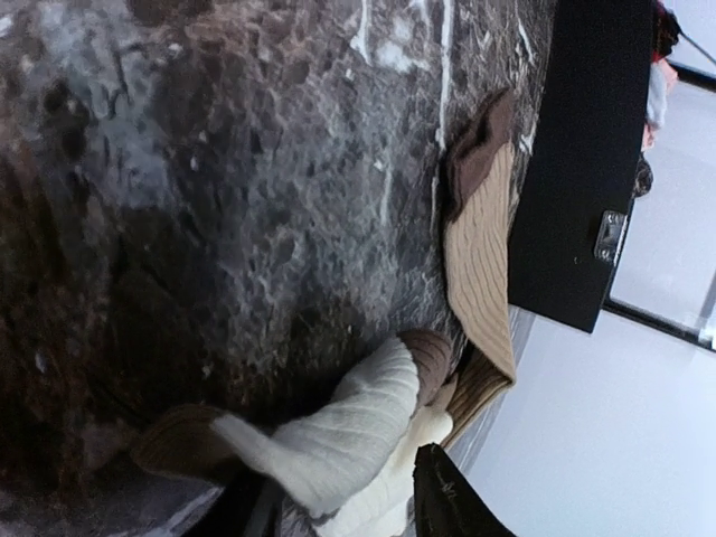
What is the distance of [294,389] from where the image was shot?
10.7 cm

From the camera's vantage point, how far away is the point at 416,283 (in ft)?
0.487

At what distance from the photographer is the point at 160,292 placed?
0.211ft

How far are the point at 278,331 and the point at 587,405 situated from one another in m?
0.604

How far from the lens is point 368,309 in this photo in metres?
0.125

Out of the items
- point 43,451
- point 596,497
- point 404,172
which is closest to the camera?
point 43,451

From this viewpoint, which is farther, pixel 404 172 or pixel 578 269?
pixel 578 269

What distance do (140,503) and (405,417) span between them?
7.3 cm

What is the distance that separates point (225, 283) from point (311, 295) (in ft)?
0.094

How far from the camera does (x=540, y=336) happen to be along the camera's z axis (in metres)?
0.548

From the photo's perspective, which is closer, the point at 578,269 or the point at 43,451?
the point at 43,451

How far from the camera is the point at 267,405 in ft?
0.325

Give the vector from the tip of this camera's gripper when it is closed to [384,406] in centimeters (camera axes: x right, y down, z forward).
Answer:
(0.9, -1.6, 0.1)

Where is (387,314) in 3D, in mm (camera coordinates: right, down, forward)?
(14, 16, 137)

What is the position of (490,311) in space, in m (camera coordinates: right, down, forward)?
(0.078, 0.023, 0.199)

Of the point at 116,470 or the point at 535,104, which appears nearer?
the point at 116,470

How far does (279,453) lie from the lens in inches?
2.83

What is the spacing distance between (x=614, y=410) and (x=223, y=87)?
0.652 meters

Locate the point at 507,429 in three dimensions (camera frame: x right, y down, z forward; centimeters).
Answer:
(27.8, 27.7, 58.8)

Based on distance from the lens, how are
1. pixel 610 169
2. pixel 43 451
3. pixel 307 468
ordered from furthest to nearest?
pixel 610 169
pixel 307 468
pixel 43 451

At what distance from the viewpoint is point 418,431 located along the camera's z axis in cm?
16.9

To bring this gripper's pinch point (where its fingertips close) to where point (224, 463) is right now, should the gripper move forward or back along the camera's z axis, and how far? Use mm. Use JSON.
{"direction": "back", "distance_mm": 23}

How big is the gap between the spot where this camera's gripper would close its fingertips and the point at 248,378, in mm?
35

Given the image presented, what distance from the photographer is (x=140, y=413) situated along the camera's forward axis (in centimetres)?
6.7

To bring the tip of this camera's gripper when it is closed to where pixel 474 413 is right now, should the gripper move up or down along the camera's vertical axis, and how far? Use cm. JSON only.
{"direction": "down", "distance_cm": 3.2}

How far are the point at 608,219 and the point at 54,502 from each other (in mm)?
281

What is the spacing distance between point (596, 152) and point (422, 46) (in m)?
0.176
